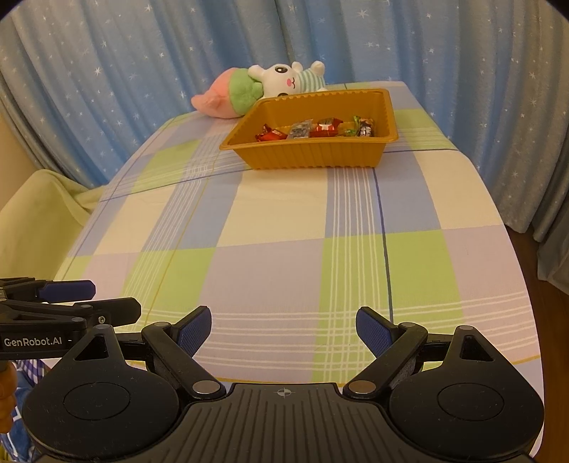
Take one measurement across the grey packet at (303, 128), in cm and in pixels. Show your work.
Real size ≈ 4.2 cm
Edges: (289, 130), (312, 128)
Size in the image = √((312 - 289)² + (130 - 128)²) = 23 px
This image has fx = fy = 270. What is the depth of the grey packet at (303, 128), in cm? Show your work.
Depth = focal length · real size / size in the image = 270 · 4.2 / 23 = 49.3 cm
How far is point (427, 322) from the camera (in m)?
0.226
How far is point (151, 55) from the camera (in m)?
0.666
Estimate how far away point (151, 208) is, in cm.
47.2
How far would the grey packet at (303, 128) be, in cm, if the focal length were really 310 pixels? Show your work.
Depth = focal length · real size / size in the image = 310 · 4.2 / 23 = 56.6 cm
